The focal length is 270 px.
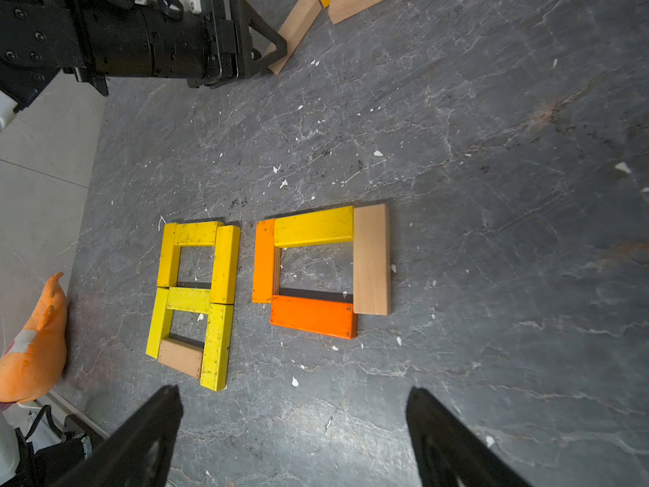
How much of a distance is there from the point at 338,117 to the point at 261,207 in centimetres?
13.3

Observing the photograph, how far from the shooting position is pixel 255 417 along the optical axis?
284 millimetres

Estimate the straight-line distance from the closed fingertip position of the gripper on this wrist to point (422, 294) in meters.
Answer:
0.165

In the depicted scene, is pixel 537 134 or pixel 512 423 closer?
pixel 512 423

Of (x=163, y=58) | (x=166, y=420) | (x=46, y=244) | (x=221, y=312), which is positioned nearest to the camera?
(x=166, y=420)

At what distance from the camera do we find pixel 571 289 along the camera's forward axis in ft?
0.639

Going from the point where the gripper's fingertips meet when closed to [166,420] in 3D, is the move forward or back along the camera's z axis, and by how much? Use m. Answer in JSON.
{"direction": "back", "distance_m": 0.023}

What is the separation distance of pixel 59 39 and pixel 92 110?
0.658 meters

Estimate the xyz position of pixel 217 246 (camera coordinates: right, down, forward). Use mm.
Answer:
(-138, 4, 335)

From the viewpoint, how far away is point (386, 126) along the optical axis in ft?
0.901

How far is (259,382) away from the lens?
289 millimetres

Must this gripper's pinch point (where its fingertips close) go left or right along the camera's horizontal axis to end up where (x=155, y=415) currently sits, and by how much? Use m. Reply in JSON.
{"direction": "left", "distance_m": 0.036}

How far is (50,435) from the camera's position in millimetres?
447

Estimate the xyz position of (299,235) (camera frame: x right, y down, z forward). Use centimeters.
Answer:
(-2.7, -0.7, 28.2)

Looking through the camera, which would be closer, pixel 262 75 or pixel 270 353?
pixel 270 353

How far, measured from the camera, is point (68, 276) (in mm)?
580

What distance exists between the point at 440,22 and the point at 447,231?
0.616 feet

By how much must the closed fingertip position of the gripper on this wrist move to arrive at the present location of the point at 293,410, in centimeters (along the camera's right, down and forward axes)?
(-2.2, 10.3, 17.1)

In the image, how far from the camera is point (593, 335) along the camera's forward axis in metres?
0.187

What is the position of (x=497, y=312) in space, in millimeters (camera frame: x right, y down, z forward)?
(122, 46, 209)

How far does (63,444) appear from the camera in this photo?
0.383m

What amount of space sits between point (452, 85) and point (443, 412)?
0.256 meters

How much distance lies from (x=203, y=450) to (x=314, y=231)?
0.901ft

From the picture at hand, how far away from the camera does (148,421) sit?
66 millimetres

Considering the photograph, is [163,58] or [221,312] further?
[221,312]

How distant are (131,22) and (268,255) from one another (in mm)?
232

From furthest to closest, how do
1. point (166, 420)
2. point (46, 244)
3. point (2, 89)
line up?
point (46, 244)
point (2, 89)
point (166, 420)
